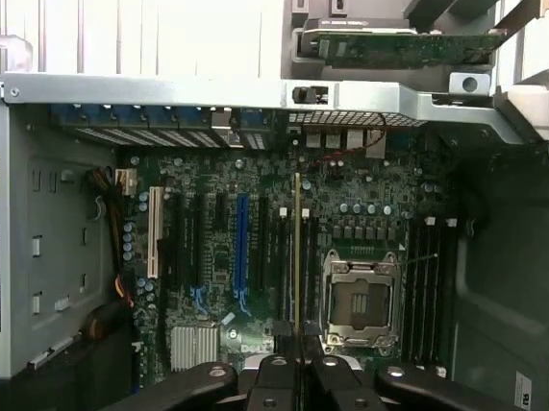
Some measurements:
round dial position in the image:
No round dial in this image.
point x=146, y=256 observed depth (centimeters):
37
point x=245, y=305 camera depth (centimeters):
37
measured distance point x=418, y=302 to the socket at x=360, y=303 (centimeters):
6
